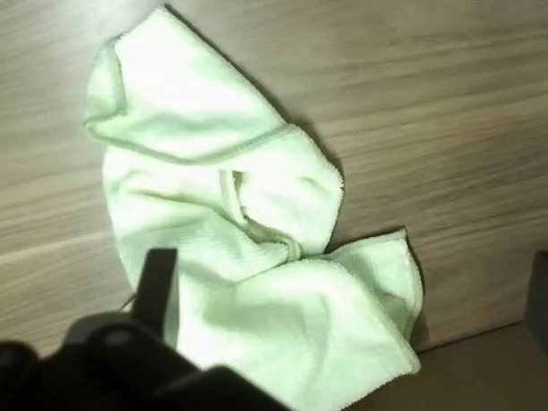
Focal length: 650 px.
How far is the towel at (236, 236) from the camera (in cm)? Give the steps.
Actual size ~ 24.7 cm
Edges: (88, 87), (382, 384)
Apparent size = sqrt((382 - 88)**2 + (384 - 87)**2) = 418 px
Distance = focal length * actual size / apparent size = 650 * 24.7 / 418 = 38.4 cm
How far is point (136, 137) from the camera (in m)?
0.36
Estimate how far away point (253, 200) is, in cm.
37.9
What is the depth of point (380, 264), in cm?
40.1
